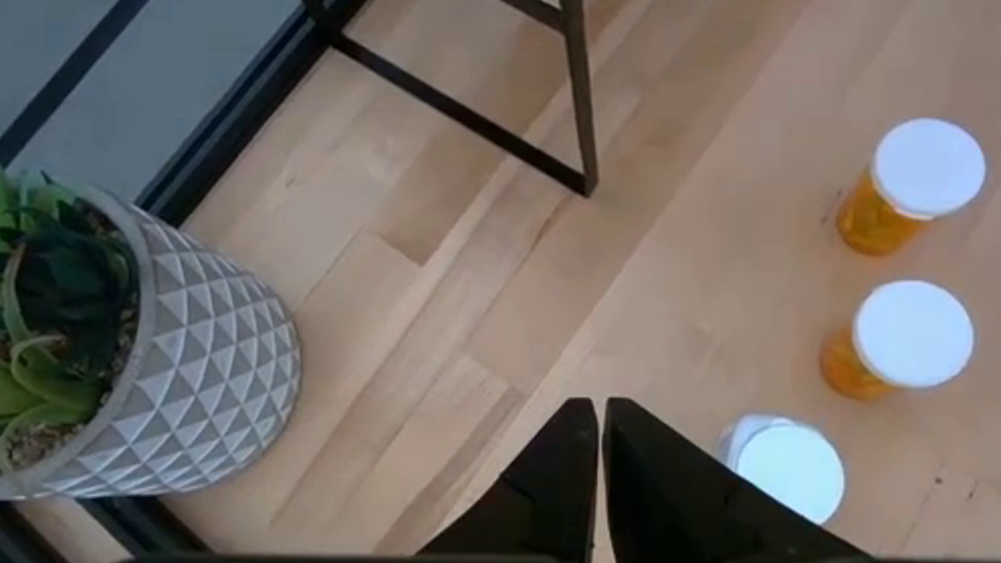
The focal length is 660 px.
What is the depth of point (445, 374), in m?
0.349
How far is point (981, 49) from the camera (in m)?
0.368
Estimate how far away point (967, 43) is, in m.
0.369
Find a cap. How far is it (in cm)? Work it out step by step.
Location: (929, 164)
Edges: (891, 130), (963, 202)
Size in the image = sqrt((963 - 891)^2 + (202 - 130)^2) = 102 px
True size ≈ 4.4 cm
Depth = focal length * true size / size in the image = 660 * 4.4 / 102 = 28.5 cm
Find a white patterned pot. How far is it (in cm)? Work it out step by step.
Location: (194, 412)
Edges: (100, 496), (209, 251)
Size in the image = sqrt((209 - 100)^2 + (496 - 251)^2) = 268 px
True size ≈ 11.2 cm
Depth = focal length * true size / size in the image = 660 * 11.2 / 268 = 27.6 cm
